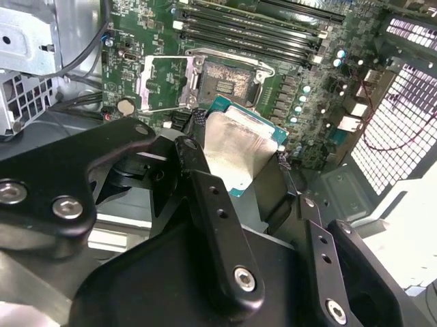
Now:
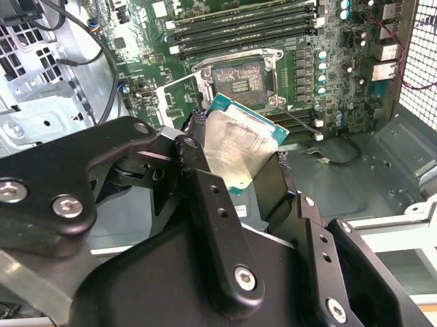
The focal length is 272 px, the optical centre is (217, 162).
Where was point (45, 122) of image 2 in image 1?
[4, 38]
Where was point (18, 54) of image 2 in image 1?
out of view
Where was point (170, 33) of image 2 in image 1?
[178, 7]
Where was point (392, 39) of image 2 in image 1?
[366, 100]
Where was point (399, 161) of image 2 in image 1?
[337, 204]
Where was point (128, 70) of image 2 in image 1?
[119, 23]
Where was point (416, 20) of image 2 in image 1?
[388, 93]
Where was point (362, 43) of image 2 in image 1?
[341, 93]
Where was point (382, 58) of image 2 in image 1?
[352, 113]
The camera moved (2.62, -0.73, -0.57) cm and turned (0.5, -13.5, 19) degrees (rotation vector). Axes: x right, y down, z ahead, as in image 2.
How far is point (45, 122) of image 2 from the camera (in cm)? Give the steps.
Match in image 1: (4, 38)
Lens distortion: small
With the camera's turn undone = (4, 38) rotated by (-0.5, 13.5, -19) degrees = (70, 114)
Disparity in x = 70 − 45 = 25 px
Pixels from centre = 70 − 217 = -147 px
Depth = (focal length × move right − pixels from centre × move ahead) ÷ disparity = (272 × 2.62 − (-147) × (-0.57)) ÷ 25 = (712.64 − 83.79) ÷ 25 = 628.85 ÷ 25 = 25.2 cm
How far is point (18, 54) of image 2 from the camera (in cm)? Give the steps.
Match in image 1: out of view, so can't triangulate
Estimated depth ≈ 26.0 cm
